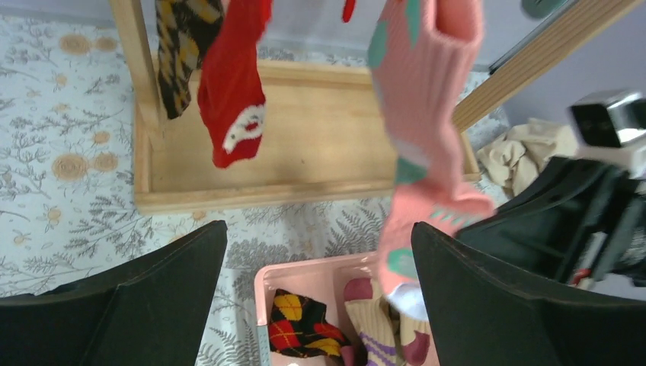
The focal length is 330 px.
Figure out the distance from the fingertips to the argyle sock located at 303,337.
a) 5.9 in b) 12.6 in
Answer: b) 12.6 in
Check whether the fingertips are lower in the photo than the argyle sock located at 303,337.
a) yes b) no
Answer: b) no
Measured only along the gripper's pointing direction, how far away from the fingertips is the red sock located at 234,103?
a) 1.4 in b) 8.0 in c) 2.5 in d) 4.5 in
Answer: d) 4.5 in
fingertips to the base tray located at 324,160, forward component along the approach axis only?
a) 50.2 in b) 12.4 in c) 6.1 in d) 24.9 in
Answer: b) 12.4 in
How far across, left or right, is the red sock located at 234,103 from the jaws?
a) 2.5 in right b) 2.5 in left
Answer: b) 2.5 in left
